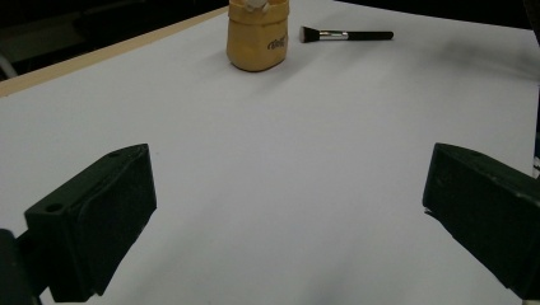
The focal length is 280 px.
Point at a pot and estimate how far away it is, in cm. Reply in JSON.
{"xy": [257, 38], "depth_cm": 33.4}
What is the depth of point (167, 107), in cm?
30.5
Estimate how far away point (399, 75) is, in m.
0.36
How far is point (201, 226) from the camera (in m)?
0.20
